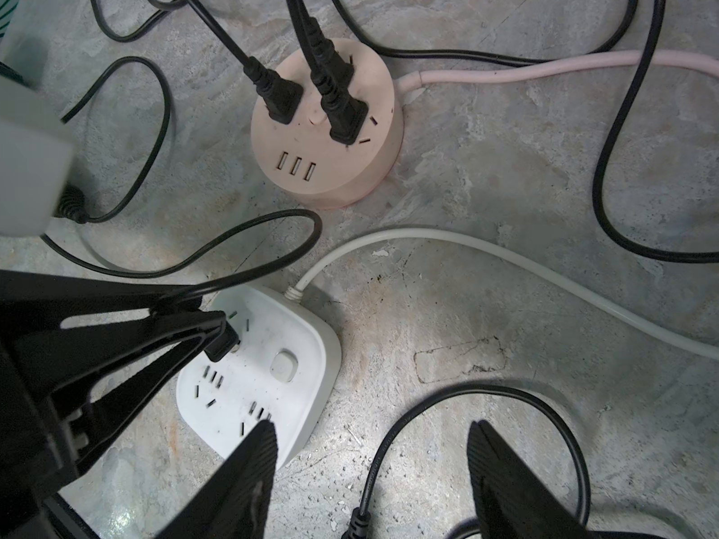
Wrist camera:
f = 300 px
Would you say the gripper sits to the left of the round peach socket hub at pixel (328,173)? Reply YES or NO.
NO
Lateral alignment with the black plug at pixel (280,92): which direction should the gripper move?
Left
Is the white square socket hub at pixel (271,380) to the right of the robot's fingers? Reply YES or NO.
NO
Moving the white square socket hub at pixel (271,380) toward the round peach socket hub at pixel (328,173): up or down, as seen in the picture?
Up
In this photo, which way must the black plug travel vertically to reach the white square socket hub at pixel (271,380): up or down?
Down
